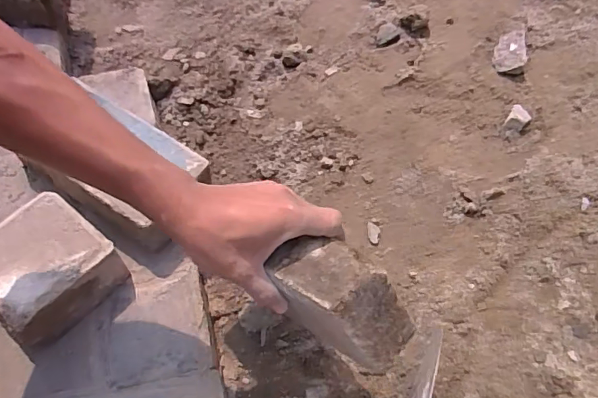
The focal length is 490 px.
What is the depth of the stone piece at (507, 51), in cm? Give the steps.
Opposite edges: (512, 30), (512, 74)
Physical size ~ 6.5 cm
Size in the image = 74 - 30 = 44 px
Depth = focal length * physical size / size in the image = 490 * 6.5 / 44 = 72.4 cm
